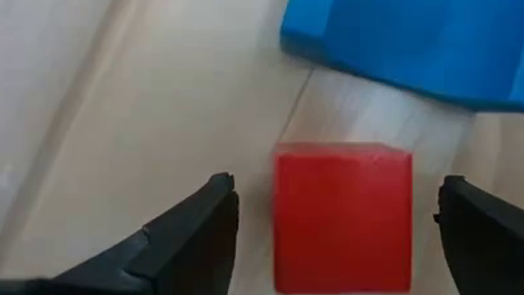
From the camera's view, which side of the red cube seen at column 342, row 218 should I push, left or right, to slide it toward the blue arch-shaped block seen at column 429, row 11?
=> left
Pushing the red cube seen at column 342, row 218 from its left side in the image, would it travel toward the edge or the middle of the photo?
=> the edge
